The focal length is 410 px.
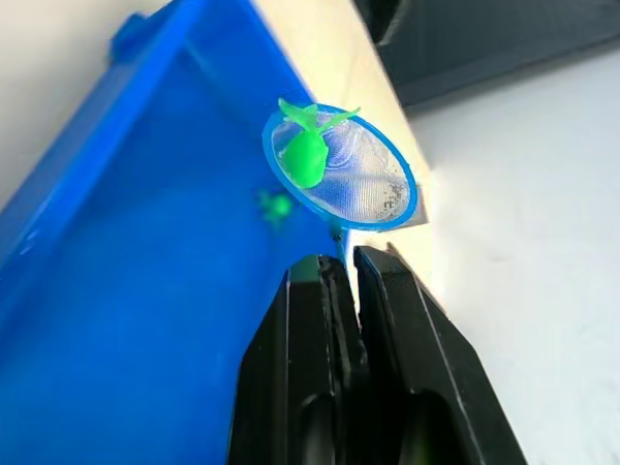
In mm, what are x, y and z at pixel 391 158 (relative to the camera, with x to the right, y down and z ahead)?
(41, -37, 202)

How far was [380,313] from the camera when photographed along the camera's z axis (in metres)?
0.068

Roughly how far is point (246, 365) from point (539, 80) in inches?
40.30

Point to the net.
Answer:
[342,169]

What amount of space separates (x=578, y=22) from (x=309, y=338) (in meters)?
1.060

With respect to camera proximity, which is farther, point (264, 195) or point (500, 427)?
point (264, 195)

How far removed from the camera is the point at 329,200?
0.176 meters

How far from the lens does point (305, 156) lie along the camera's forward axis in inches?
6.95

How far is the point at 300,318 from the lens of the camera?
6.7cm

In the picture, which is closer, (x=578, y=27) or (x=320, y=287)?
(x=320, y=287)

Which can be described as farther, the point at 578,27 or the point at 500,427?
the point at 578,27

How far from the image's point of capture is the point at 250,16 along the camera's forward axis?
252 millimetres

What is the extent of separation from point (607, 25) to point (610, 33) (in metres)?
0.022

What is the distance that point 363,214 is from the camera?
0.176 meters

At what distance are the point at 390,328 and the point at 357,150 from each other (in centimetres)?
14.8

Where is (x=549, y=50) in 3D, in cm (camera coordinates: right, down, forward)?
(51.1, -39.0, 84.5)

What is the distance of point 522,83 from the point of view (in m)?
0.893

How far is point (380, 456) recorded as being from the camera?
0.062 metres
